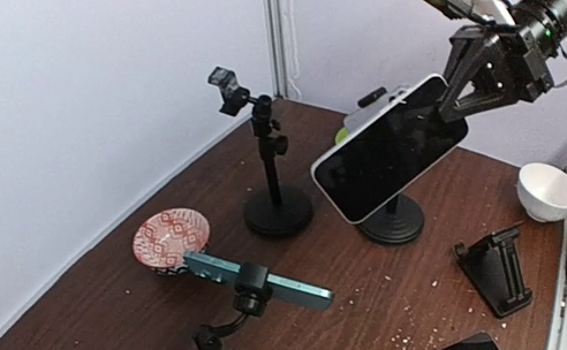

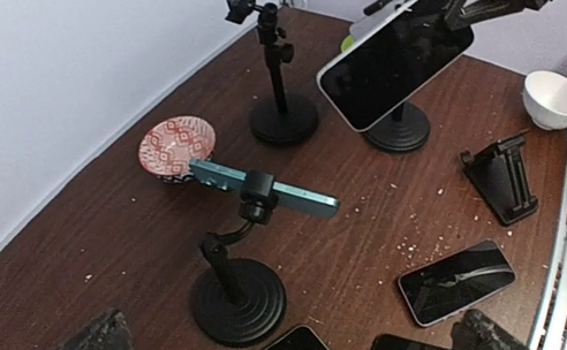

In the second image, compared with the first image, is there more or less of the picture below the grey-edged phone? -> more
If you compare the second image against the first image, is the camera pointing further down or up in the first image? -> up
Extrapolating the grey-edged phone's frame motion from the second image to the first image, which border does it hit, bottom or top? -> bottom
